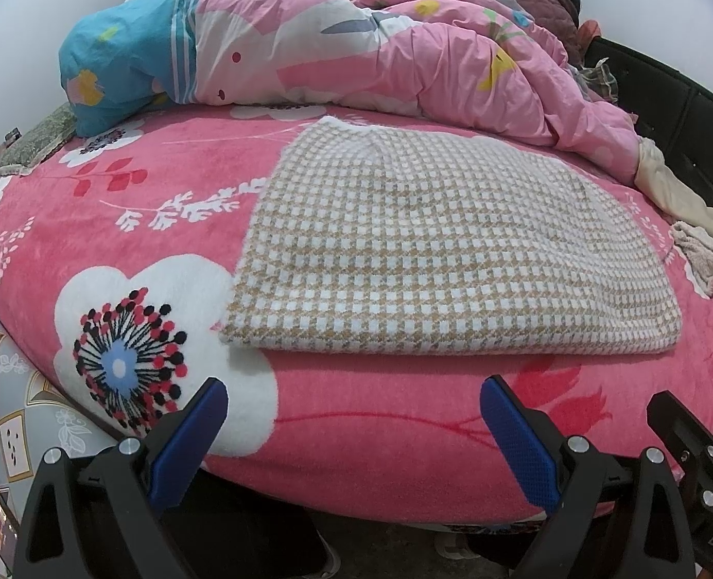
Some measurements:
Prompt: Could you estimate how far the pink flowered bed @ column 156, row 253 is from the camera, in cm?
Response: 25.9 centimeters

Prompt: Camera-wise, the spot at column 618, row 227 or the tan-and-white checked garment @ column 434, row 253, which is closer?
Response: The tan-and-white checked garment @ column 434, row 253

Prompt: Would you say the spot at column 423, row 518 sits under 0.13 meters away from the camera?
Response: No

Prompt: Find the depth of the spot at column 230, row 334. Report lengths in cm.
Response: 19.3 centimeters

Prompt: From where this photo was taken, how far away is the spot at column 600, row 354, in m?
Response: 0.216 meters

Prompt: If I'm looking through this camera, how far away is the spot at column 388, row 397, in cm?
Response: 20.2 centimeters

